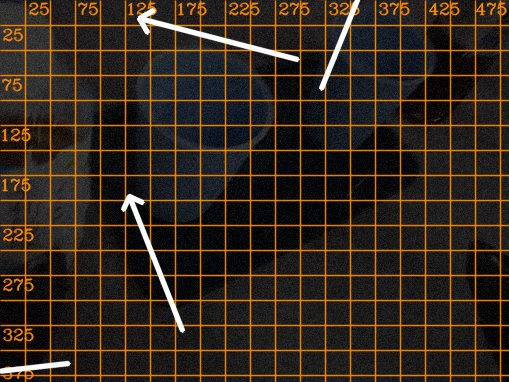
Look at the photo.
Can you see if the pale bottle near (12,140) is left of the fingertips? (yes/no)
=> yes
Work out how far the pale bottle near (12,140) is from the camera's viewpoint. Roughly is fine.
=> 206 millimeters
